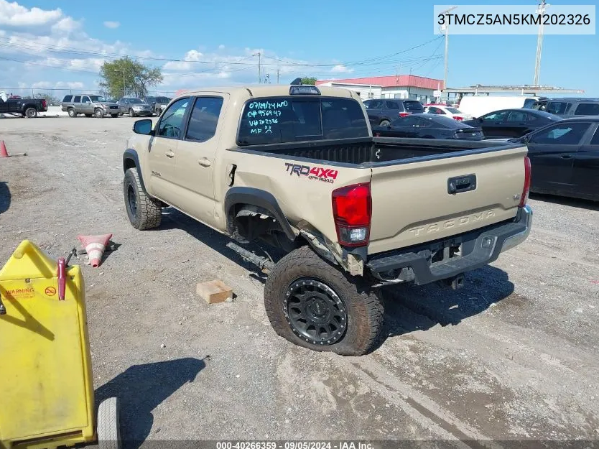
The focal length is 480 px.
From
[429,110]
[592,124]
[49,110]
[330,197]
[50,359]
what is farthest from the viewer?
[49,110]

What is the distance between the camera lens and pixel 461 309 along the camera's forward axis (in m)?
4.51

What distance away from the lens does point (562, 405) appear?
313cm

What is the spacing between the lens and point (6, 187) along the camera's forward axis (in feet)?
31.8

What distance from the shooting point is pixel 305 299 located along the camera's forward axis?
3.69 m

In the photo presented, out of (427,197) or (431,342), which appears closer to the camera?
(427,197)

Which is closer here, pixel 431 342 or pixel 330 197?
pixel 330 197

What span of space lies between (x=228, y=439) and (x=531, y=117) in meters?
16.0

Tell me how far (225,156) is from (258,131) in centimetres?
47

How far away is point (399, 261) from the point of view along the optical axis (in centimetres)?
321

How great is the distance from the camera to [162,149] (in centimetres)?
555

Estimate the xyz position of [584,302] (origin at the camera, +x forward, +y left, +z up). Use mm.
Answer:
(4630, -2726, -749)

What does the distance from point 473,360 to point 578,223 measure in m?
4.86

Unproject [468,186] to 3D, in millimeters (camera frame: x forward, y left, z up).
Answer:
(3523, -1232, 277)

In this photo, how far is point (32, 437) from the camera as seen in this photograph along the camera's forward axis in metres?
2.54

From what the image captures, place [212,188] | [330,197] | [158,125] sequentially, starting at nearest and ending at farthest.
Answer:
[330,197]
[212,188]
[158,125]

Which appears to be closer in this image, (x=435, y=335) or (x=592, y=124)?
(x=435, y=335)

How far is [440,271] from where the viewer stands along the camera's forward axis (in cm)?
344

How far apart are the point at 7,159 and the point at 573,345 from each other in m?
14.0

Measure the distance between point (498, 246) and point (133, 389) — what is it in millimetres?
2882

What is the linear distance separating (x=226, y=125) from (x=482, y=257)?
247 centimetres

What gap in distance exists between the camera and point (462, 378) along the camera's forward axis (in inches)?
135

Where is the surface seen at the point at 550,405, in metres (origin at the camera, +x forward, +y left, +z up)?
(3.13, -1.63, -1.17)
